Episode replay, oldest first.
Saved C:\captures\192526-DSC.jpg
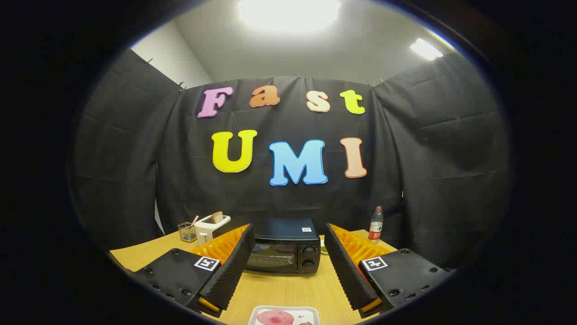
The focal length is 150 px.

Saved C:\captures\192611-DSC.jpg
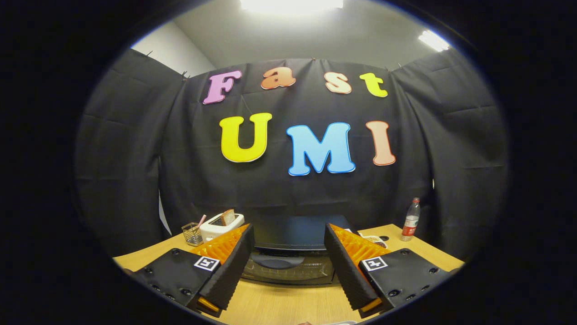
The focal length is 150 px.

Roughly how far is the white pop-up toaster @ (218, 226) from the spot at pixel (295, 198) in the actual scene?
16.7 inches
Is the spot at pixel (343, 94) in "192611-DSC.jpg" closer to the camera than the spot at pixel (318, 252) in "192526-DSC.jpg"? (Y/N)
N
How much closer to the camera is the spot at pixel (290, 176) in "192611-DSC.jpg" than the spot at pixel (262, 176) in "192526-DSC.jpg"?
5.2 inches
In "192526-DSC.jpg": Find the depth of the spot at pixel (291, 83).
42.3 inches
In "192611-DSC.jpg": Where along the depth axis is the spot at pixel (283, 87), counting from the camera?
33.3 inches
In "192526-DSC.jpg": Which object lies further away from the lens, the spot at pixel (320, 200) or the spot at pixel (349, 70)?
The spot at pixel (349, 70)
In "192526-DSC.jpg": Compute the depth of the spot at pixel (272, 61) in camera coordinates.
75.8 inches
